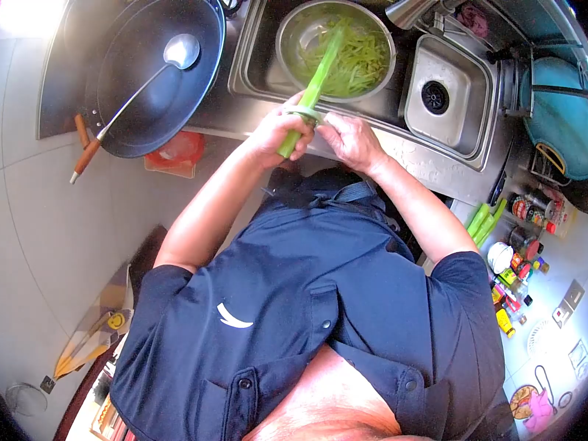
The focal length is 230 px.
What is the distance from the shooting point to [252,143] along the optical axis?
0.326m

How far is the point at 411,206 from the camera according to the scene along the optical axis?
343 mm

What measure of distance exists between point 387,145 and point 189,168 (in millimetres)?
609

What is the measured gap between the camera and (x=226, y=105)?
470mm

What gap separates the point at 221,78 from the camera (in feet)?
1.432

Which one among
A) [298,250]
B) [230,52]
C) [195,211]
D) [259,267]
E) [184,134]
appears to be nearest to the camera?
[259,267]

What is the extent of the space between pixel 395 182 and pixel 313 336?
28.0 cm

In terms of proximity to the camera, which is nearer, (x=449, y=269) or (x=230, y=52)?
(x=449, y=269)

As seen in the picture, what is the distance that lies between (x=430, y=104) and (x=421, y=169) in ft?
0.838

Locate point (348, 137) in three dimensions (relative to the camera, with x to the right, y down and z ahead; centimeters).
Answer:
(9.0, -13.4, 34.2)

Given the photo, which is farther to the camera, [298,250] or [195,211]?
[195,211]

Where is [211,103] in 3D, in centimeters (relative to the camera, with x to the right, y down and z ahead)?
(-19.4, -27.5, 45.5)

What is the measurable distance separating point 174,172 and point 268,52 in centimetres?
50.9

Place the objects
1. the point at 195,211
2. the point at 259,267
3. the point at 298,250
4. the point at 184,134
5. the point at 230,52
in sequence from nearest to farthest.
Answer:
the point at 259,267, the point at 298,250, the point at 195,211, the point at 230,52, the point at 184,134

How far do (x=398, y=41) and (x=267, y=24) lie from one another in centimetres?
41.9

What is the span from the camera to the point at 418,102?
551 millimetres

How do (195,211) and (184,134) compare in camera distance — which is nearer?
(195,211)

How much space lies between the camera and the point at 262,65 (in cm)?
57.9

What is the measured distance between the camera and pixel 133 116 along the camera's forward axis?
1.199ft

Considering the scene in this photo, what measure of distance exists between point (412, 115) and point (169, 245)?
0.718 meters

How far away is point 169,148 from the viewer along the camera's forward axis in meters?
0.587

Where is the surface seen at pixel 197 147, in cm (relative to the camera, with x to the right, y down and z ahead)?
(-29.0, -21.7, 60.9)

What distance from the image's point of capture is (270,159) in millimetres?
355
